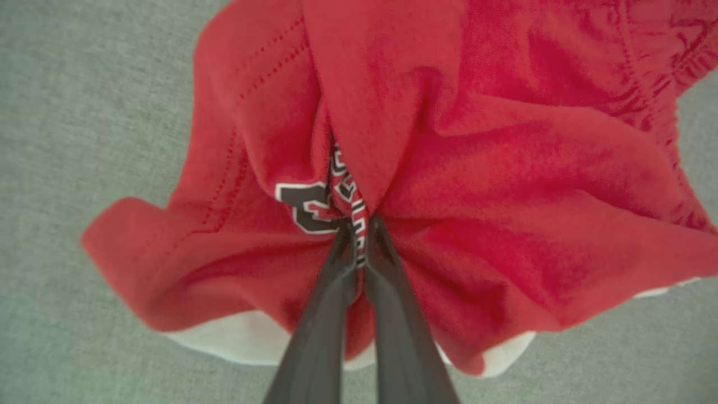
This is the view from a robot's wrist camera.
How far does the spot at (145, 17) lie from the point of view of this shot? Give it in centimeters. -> Along the camera's viewing axis, the spot at (145, 17) is 7.6 cm out.
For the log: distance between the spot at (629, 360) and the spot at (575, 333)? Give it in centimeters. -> Between the spot at (629, 360) and the spot at (575, 333), the distance is 5.9 cm.
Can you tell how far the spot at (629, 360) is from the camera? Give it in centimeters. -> From where the picture was taken, the spot at (629, 360) is about 14.4 cm away.
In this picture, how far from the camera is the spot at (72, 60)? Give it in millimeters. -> In camera coordinates, the spot at (72, 60) has a depth of 73 mm.
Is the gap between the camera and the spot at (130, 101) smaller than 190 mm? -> Yes.
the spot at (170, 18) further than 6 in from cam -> No.
